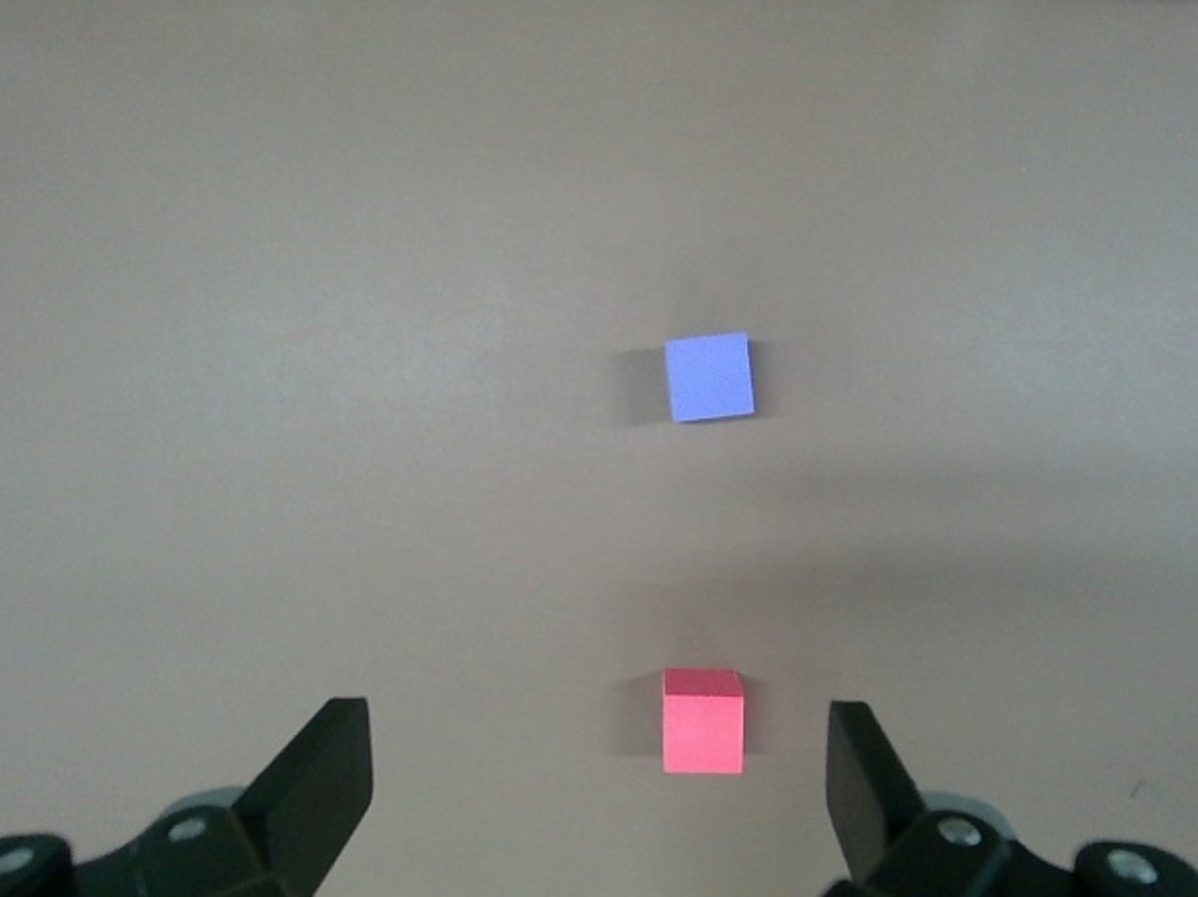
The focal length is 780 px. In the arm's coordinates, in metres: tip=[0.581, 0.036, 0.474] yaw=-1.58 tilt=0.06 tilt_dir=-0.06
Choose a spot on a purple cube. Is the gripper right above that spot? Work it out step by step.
Purple cube: pixel (710, 373)
Going straight down, the gripper lands at: (634, 514)
Gap right in the picture ≈ 0.059 m
Gap up in the picture ≈ 0.110 m
Picture right, in the arm's axes = (cos(yaw), sin(yaw)) = (cos(-1.58), sin(-1.58)) = (-0.009, -1.000)
Picture up, in the arm's axes = (-sin(yaw), cos(yaw)) = (1.000, -0.009)
Move = gap right × picture right + gap up × picture up = 0.059 × (-0.009, -1.000) + 0.110 × (1.000, -0.009) = (0.109, -0.060) m
New position = tip + move = (0.581, 0.036) + (0.109, -0.060) = (0.690, -0.024) m
Distance to move = √(0.109² + (-0.060)²) = 0.124 m
Lined up (within 0.02 m)? 0.124 ≥ 0.02, so no
